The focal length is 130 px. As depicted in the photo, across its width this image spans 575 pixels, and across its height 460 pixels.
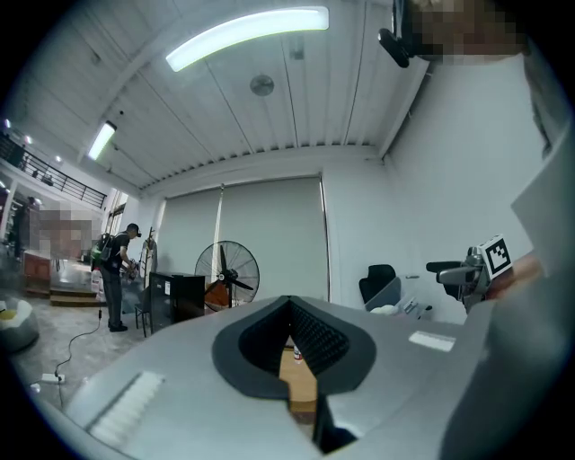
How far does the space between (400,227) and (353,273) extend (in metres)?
0.882

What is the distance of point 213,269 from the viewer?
1.391 m

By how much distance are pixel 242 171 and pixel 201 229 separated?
123.9 cm

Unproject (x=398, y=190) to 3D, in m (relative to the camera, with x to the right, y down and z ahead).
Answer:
(1.513, -0.540, 1.532)

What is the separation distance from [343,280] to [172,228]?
10.497 feet

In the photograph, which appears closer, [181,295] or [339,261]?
[181,295]

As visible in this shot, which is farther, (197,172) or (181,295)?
(197,172)

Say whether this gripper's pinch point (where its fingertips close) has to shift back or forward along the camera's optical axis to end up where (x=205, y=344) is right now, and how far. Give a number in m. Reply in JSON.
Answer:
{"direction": "back", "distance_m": 0.064}

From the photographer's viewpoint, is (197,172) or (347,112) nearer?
(347,112)

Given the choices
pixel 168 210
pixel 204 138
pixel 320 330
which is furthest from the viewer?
pixel 168 210

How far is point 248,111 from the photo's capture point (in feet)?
4.253

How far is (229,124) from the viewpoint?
56.68 inches

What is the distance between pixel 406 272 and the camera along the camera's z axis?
1.322 meters

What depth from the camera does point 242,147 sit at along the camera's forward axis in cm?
187.3

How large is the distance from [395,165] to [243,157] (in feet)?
7.709

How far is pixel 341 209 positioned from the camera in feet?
5.454

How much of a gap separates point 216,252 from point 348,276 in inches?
60.76

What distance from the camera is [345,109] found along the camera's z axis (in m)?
1.241

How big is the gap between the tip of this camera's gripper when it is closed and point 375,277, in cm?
163.0

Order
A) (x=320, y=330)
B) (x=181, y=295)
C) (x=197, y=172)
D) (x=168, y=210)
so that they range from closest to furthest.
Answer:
(x=320, y=330)
(x=181, y=295)
(x=197, y=172)
(x=168, y=210)

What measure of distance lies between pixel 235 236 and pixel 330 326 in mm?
2137

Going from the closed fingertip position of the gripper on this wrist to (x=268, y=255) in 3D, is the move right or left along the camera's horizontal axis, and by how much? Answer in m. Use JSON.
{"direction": "left", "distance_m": 0.294}

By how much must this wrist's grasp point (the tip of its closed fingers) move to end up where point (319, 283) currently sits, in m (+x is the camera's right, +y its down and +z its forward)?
(0.395, 0.647, 1.575)

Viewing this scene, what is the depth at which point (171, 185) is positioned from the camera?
2269 mm

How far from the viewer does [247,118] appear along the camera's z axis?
138.3 cm

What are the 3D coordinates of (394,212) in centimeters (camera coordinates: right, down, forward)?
(141.9, -23.5, 153.5)

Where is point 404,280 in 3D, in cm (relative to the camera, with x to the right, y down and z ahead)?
(136.1, 59.6, 124.8)
